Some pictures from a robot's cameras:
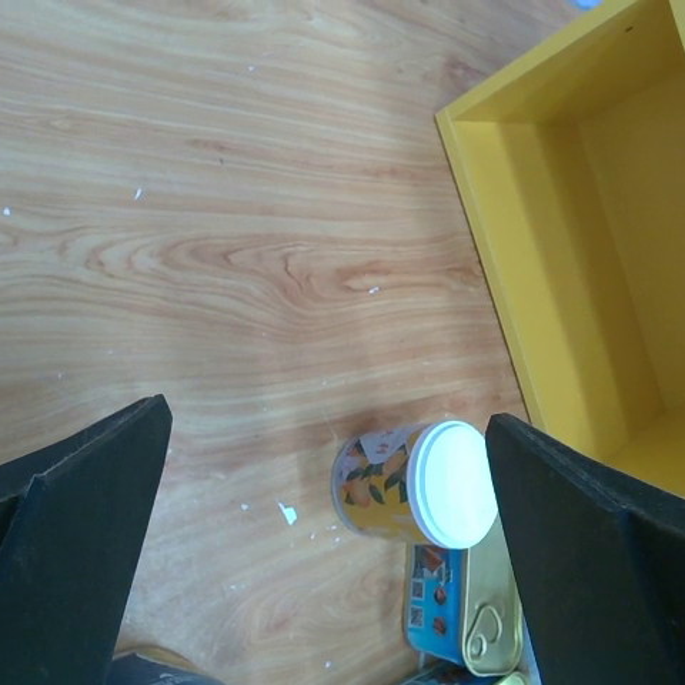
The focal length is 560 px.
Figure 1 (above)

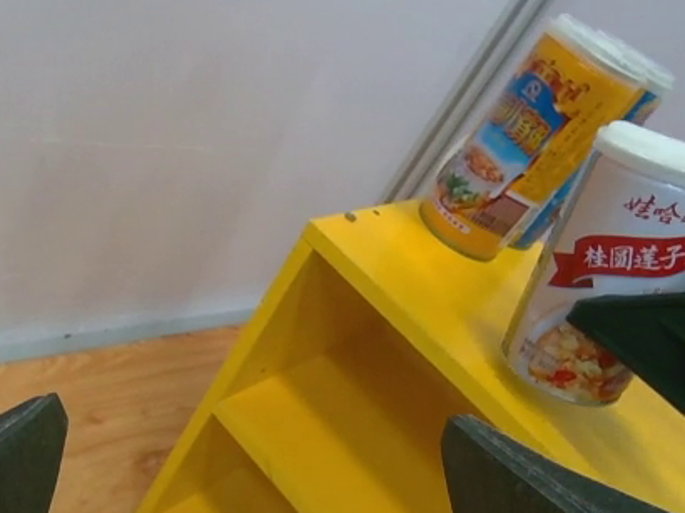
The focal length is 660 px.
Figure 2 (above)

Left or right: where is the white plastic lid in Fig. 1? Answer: right
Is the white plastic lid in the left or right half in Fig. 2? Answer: right
